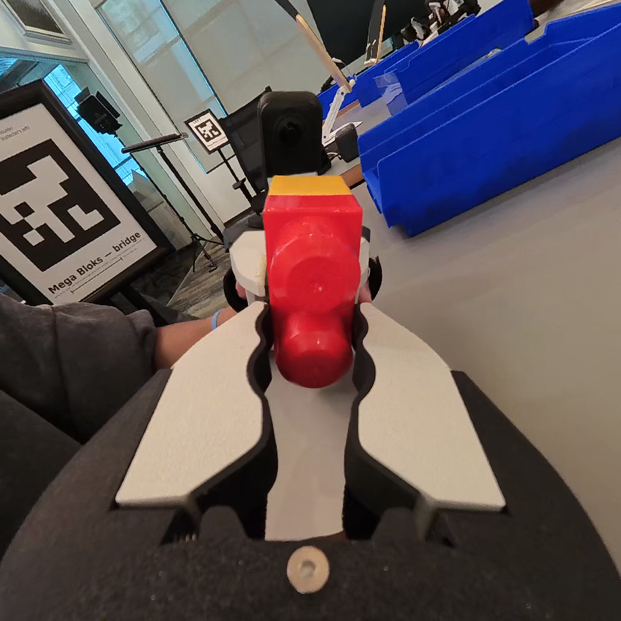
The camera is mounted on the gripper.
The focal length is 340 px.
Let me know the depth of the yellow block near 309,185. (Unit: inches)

I'd estimate 5.1in.

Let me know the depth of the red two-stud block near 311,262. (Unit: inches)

I'd estimate 4.0in.

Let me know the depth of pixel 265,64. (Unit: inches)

I'd estimate 171.6in.

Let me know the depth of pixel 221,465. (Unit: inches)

I'd estimate 2.6in.

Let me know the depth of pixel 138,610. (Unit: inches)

I'd estimate 1.7in.

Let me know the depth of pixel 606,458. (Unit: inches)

I'd estimate 6.1in.

